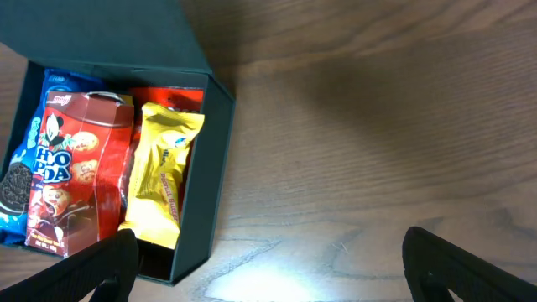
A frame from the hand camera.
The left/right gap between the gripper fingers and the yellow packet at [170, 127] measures 8.2 cm left.
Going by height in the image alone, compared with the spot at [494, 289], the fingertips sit higher.
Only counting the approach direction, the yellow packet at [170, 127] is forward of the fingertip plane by 14.6 cm.
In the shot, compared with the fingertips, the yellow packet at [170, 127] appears higher.
